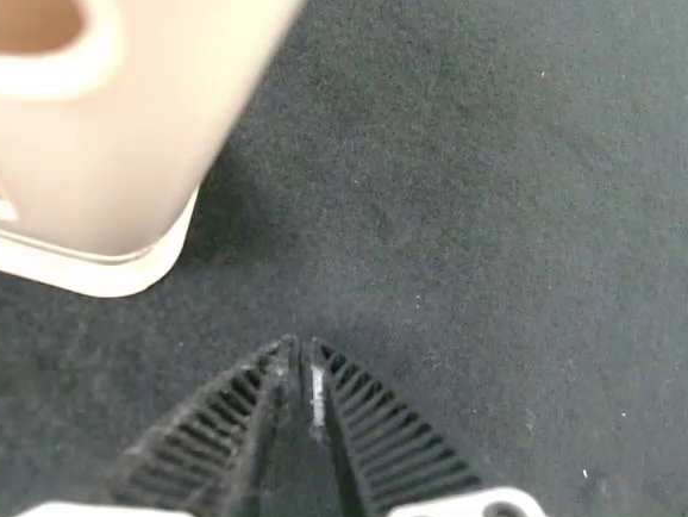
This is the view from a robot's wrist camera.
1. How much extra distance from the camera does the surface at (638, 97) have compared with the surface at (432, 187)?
4.0 cm.
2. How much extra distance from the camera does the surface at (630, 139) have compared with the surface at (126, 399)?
7.5 cm.
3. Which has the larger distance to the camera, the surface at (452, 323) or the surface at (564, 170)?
The surface at (564, 170).
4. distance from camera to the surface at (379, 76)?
16.3 cm.
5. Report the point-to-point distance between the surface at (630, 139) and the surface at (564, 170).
3.5 cm.
